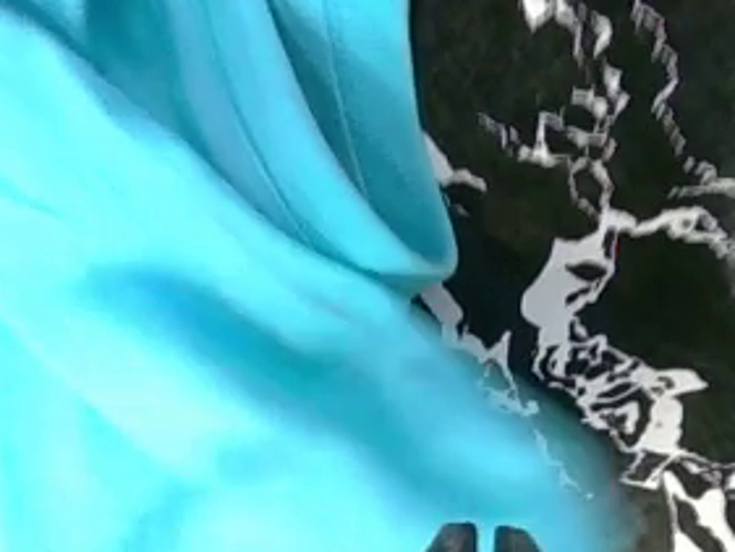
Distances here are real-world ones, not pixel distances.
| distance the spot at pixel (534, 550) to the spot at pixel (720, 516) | 3.9 in |
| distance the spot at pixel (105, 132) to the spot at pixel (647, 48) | 4.0 in |
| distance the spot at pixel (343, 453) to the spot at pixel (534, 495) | 1.7 in |
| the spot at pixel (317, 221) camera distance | 7.8 in |
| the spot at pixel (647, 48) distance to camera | 7.8 in |
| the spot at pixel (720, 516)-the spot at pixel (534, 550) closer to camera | the spot at pixel (534, 550) |
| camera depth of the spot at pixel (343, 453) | 8.2 in |
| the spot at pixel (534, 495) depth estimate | 8.4 in |
